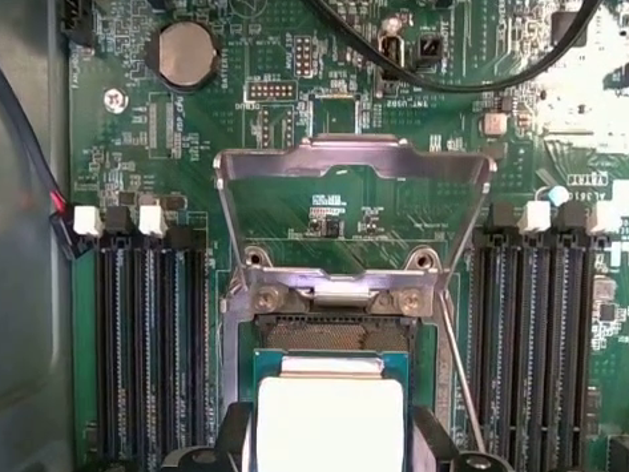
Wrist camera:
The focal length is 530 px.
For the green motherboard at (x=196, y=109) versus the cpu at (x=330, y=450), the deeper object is the green motherboard.
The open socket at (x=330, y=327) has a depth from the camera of 169 millimetres.
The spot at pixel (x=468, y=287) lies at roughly 174 millimetres from the camera.
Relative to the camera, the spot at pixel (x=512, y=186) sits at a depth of 175 millimetres.
